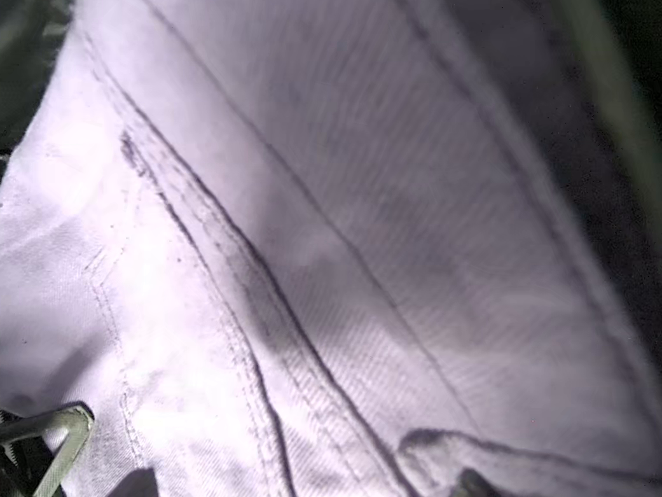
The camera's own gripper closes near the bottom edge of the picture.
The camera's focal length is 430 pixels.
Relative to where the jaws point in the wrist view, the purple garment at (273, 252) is 40 mm up.
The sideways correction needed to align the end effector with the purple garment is 7 mm left.
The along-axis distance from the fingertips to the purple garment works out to 32 mm.
